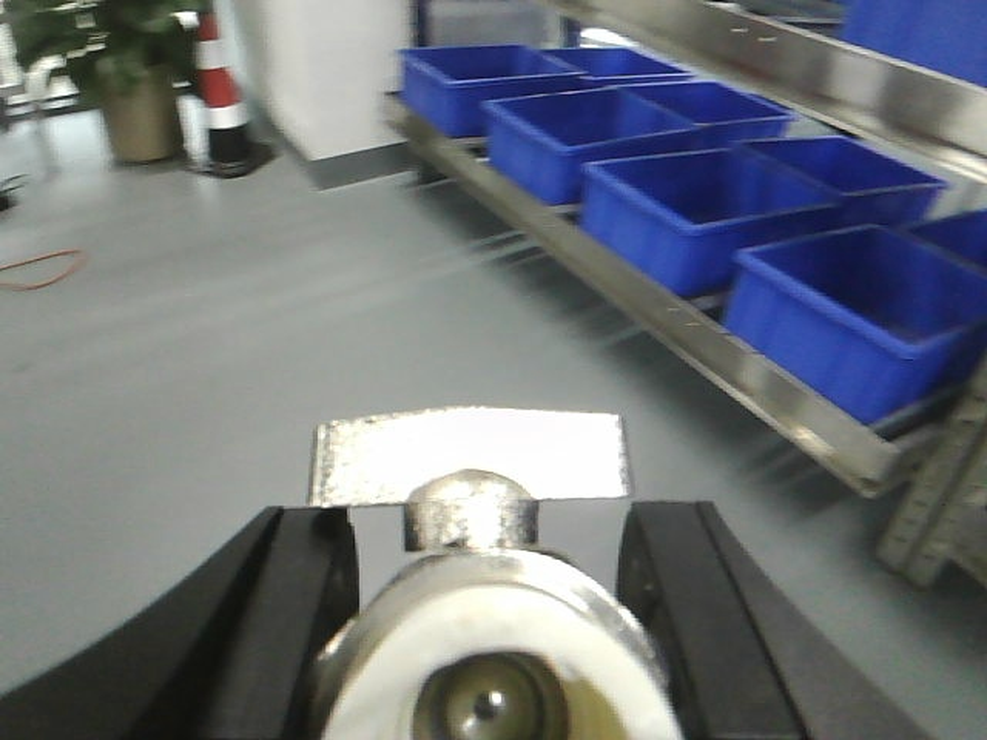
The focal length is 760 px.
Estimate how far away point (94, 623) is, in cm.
132.4
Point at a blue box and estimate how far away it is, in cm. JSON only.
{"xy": [697, 196], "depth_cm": 184.5}
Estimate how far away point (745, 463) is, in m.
1.66
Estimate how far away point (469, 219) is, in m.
2.45
